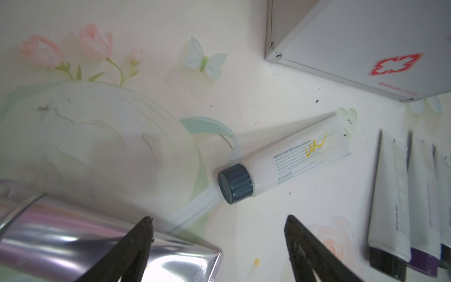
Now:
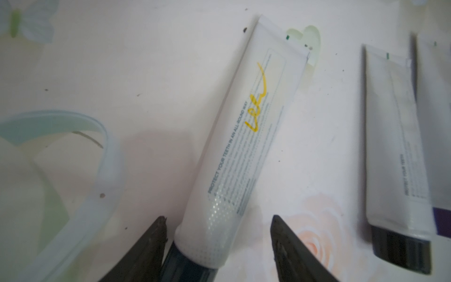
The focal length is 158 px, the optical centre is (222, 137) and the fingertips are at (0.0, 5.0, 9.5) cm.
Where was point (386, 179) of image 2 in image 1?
[385, 218]
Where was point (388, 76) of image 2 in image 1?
[393, 154]
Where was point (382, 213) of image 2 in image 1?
[379, 239]
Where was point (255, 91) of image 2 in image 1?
[317, 140]
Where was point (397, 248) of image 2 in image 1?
[387, 262]
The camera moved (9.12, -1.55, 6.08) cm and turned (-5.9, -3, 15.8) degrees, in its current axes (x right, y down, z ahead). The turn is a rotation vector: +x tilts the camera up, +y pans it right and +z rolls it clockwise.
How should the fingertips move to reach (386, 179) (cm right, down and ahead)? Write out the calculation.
In image 1: (385, 218)
Lens distortion: small
Without the rotation = (385, 218) rotated by (5.9, 3, -15.8) degrees = (412, 154)
Disparity in x = 412 − 386 = 26 px
Pixels from centre = 412 − 222 = 190 px
Depth = (focal length × move right − pixels from centre × move ahead) / disparity = (158 × 9.12 − 190 × 6.08) / 26 = (1440.96 − 1155.2) / 26 = 285.76 / 26 = 11.0 cm
Right of the camera ≈ 11.5 cm
Down from the camera ≈ 2.8 cm
Offset = (right, down, depth) − fingertips = (11.5, 2.8, 11.0) − (0.0, 5.0, 9.5) = (11.5, -2.2, 1.5) cm
If I closed now, would that point be between the fingertips? no
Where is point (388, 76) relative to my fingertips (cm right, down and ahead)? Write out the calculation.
In image 1: (393, 154)
Lens distortion: small
Without the rotation = (393, 154) rotated by (5.9, 3, -15.8) degrees = (410, 87)
Disparity in x = 410 − 388 = 22 px
Pixels from centre = 410 − 222 = 188 px
Depth = (focal length × move right − pixels from centre × move ahead) / disparity = (158 × 9.12 − 188 × 6.08) / 22 = (1440.96 − 1143.04) / 22 = 297.92 / 22 = 13.5 cm
Right of the camera ≈ 14.3 cm
Down from the camera ≈ -4.9 cm
Offset = (right, down, depth) − fingertips = (14.3, -4.9, 13.5) − (0.0, 5.0, 9.5) = (14.3, -9.9, 4.0) cm
If I closed now, would that point be between the fingertips? no
